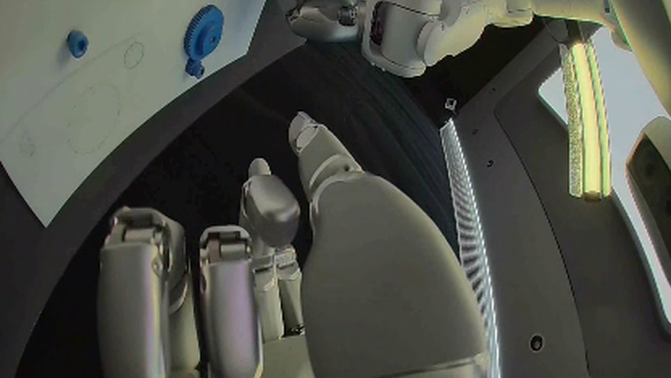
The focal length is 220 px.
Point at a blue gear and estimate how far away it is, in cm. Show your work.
Position in the image: (204, 31)
Edge pixels: (197, 61), (211, 4)
Apparent size = sqrt((211 - 197)^2 + (61 - 4)^2) = 59 px
Real size: about 5.8 cm
Depth = focal length * real size / apparent size = 220 * 5.8 / 59 = 21.6 cm
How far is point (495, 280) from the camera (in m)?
1.119
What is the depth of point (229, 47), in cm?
30.4
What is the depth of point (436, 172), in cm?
187.5
